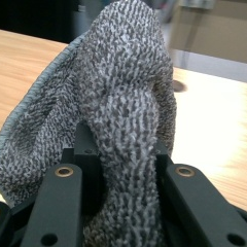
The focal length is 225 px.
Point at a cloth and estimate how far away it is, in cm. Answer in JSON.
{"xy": [107, 103], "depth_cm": 8.2}
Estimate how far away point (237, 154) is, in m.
0.269
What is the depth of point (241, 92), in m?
0.388
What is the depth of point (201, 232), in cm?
5.0
